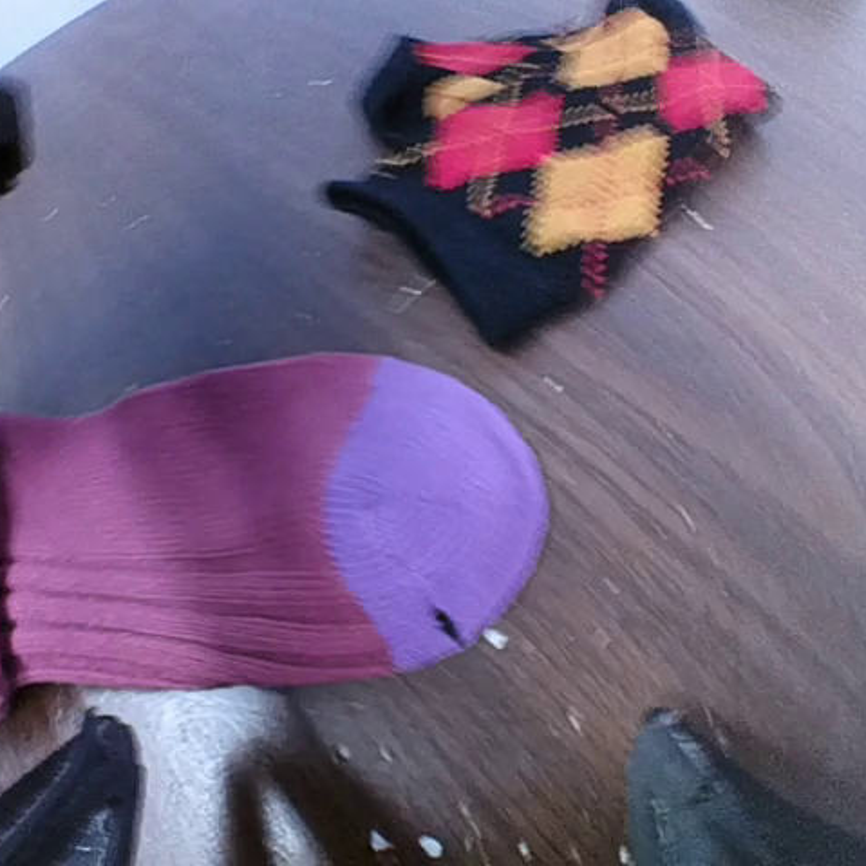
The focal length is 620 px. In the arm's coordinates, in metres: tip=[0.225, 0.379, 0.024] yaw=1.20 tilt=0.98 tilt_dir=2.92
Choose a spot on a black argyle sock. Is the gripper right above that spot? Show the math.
Black argyle sock: at (572, 150)
Where the gripper would land: (399, 757)
Gap right in the picture ≈ 0.060 m
Gap up in the picture ≈ 0.149 m
Picture right, in the arm's axes = (cos(yaw), sin(yaw)) = (cos(1.20), sin(1.20)) = (0.362, 0.932)
Picture up, in the arm's axes = (-sin(yaw), cos(yaw)) = (-0.932, 0.362)
Move = gap right × picture right + gap up × picture up = 0.060 × (0.362, 0.932) + 0.149 × (-0.932, 0.362) = (-0.117, 0.110) m
Goal = tip + move = (0.225, 0.379) + (-0.117, 0.110) = (0.108, 0.489) m
Length of the move = √((-0.117)² + 0.110²) = 0.161 m
Lined up (within 0.02 m)? 0.161 ≥ 0.02, so no
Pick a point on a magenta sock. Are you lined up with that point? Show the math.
Magenta sock: at (174, 523)
Where the gripper would land: (399, 757)
Gap right in the picture ≈ -0.048 m
Gap up in the picture ≈ 0.050 m
Picture right, in the arm's axes = (cos(yaw), sin(yaw)) = (cos(1.20), sin(1.20)) = (0.362, 0.932)
Picture up, in the arm's axes = (-sin(yaw), cos(yaw)) = (-0.932, 0.362)
Move = gap right × picture right + gap up × picture up = -0.048 × (0.362, 0.932) + 0.050 × (-0.932, 0.362) = (-0.064, -0.027) m
Goal = tip + move = (0.225, 0.379) + (-0.064, -0.027) = (0.161, 0.352) m
Length of the move = √((-0.064)² + (-0.027)²) = 0.069 m
Lined up (within 0.02 m)? 0.069 ≥ 0.02, so no
